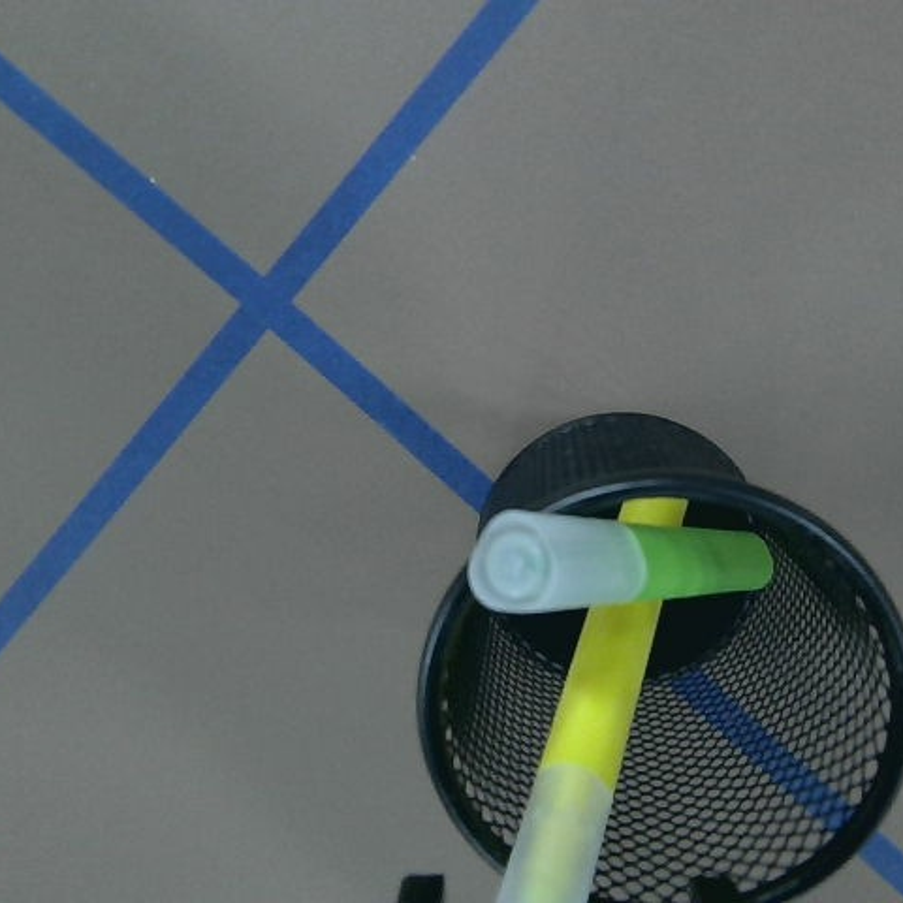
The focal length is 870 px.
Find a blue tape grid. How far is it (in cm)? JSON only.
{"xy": [268, 296], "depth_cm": 24.2}
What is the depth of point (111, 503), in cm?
25.6
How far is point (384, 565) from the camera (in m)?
0.254
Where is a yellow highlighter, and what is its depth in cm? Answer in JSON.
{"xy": [555, 851], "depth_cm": 15.1}
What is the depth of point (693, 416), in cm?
24.0
